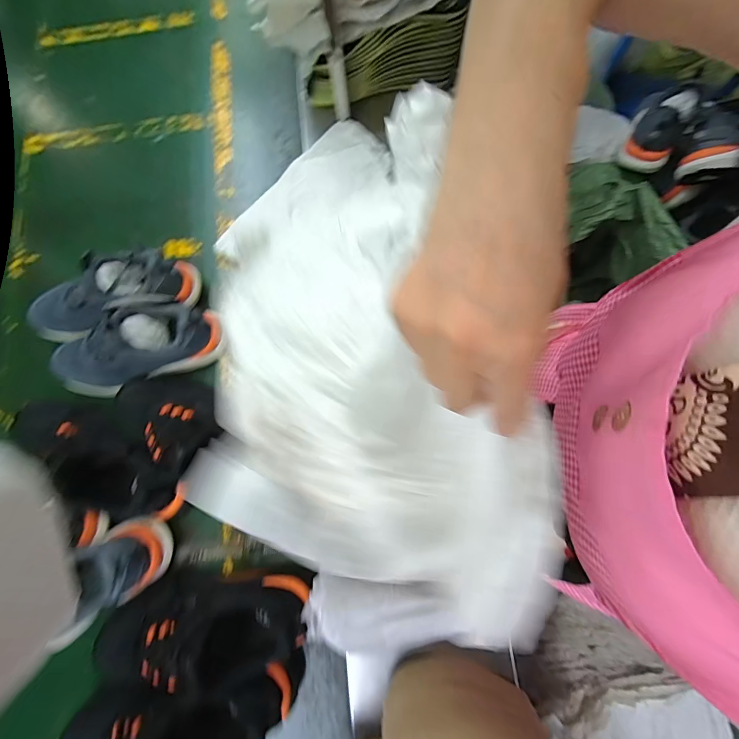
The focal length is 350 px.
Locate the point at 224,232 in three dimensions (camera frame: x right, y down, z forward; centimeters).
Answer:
(-27.9, -26.2, 66.4)

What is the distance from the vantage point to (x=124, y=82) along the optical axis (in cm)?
88.5

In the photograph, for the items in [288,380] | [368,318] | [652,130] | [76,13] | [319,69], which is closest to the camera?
[368,318]

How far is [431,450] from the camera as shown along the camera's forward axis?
10.54 inches

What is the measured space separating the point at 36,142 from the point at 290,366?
96.0 cm

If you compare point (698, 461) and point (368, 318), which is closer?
point (698, 461)

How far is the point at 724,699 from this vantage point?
0.16m

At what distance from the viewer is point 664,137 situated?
695mm

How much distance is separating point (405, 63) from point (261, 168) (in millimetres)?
333

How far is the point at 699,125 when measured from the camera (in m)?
0.69

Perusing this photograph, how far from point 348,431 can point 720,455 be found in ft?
0.70

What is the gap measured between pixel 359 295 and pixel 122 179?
804 millimetres

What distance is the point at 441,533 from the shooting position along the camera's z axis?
0.27m

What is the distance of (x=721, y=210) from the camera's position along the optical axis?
719 millimetres

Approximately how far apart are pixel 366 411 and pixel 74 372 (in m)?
0.58

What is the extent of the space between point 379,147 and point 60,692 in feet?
3.22

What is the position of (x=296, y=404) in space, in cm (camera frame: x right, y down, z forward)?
(-6.2, 2.9, 29.2)

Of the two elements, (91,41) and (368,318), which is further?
(91,41)

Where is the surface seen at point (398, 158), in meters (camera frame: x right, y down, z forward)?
(0.017, -0.125, 0.204)

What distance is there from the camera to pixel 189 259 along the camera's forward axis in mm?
678

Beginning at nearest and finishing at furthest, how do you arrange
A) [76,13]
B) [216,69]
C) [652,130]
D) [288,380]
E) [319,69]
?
1. [288,380]
2. [319,69]
3. [652,130]
4. [216,69]
5. [76,13]

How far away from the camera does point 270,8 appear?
57.3cm

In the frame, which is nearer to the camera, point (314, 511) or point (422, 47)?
point (314, 511)
